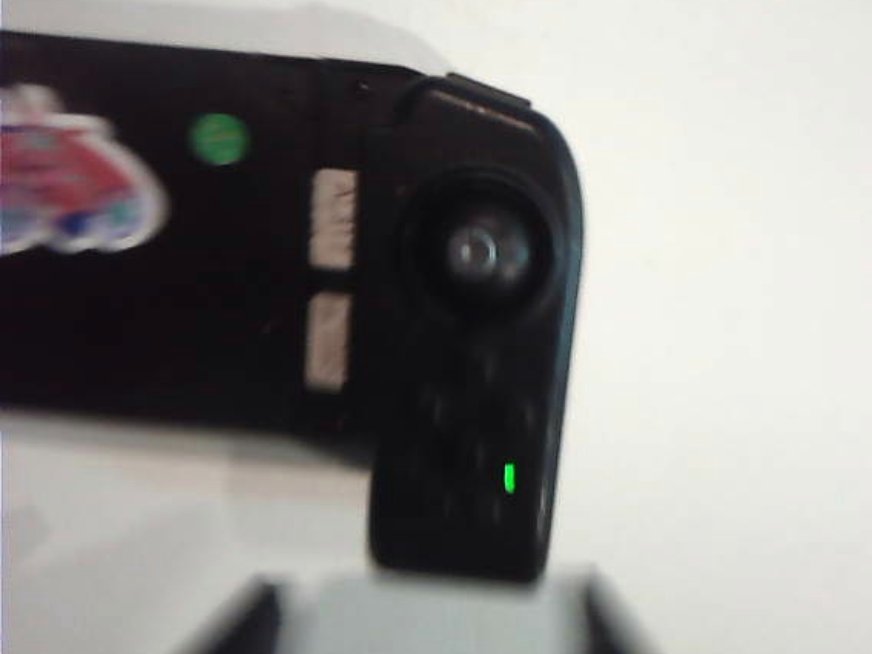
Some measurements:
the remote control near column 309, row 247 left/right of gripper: left
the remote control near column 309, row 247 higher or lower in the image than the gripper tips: higher
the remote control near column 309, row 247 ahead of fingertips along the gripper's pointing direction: 61 millimeters
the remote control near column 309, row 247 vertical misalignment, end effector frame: up 25 millimeters
